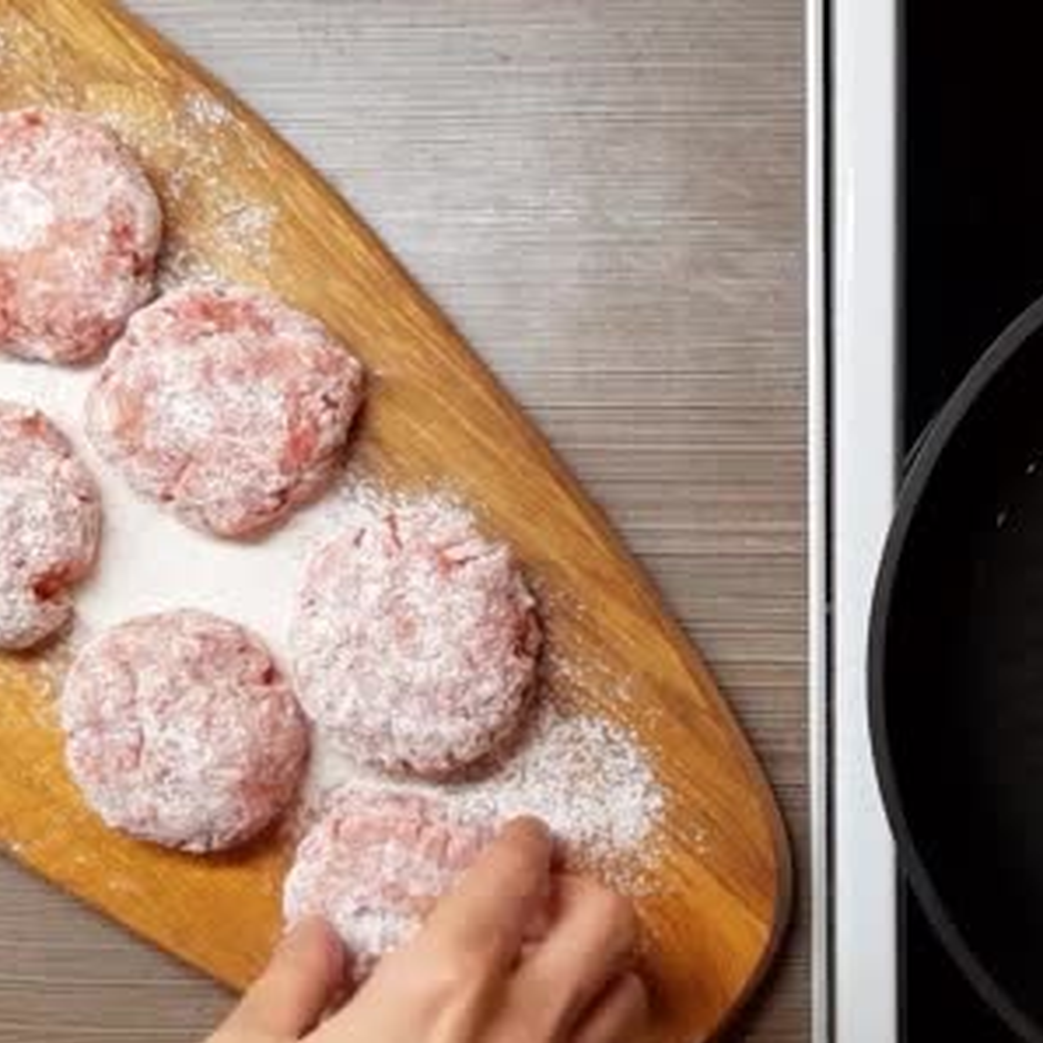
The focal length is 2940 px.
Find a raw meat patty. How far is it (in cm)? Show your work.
Location: (225, 407)
Endpoints: (89, 400), (355, 414)
Apparent size = sqrt((355 - 89)^2 + (414 - 400)^2) = 266 px
Actual size: about 7.5 cm
Distance from the camera = focal length * actual size / apparent size = 2940 * 7.5 / 266 = 82.9 cm
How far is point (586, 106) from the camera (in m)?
0.849
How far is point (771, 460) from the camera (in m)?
0.849
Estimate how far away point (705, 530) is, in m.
0.851
